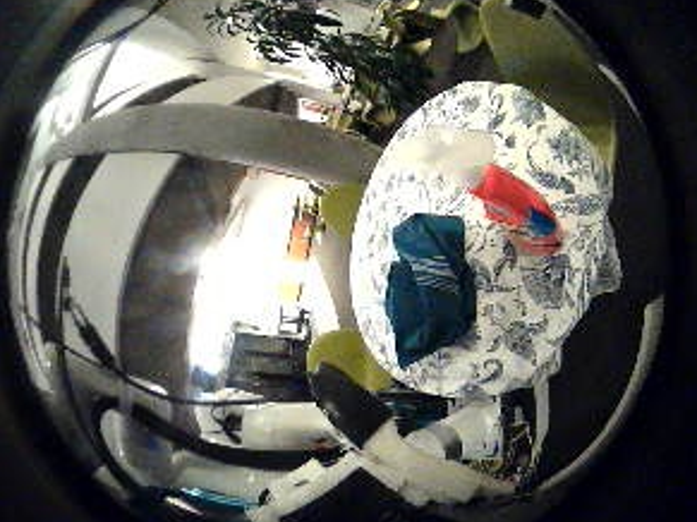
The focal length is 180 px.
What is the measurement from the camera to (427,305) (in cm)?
32.0

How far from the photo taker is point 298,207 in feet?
18.76

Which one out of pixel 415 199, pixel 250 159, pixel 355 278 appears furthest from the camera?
pixel 250 159

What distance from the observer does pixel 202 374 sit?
2877 mm

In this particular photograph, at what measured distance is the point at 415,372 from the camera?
41.1 centimetres

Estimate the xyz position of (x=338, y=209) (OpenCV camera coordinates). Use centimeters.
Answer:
(-8.4, -46.9, 161.5)

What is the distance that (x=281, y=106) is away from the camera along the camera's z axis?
407.1 cm

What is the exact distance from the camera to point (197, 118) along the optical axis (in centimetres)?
113.8

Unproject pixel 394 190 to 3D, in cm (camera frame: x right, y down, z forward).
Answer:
(17.7, -27.0, 66.1)

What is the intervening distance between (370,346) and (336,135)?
192.9 cm

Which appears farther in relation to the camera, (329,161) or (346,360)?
(329,161)

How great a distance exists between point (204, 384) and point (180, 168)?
14.105 ft

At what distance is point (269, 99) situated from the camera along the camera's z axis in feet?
10.53

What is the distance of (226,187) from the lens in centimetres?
272.2

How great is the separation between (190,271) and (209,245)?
0.69 m

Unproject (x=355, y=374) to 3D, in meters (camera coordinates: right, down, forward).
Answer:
(0.057, 0.782, 1.134)

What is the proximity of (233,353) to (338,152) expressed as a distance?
4.30 meters

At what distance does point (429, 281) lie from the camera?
1.108 ft

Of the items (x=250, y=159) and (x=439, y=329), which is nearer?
(x=439, y=329)

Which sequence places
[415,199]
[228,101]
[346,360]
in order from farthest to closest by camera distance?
[228,101]
[346,360]
[415,199]

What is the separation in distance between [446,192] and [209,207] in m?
3.22

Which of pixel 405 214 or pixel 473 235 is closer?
pixel 473 235

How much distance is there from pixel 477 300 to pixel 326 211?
146.6cm
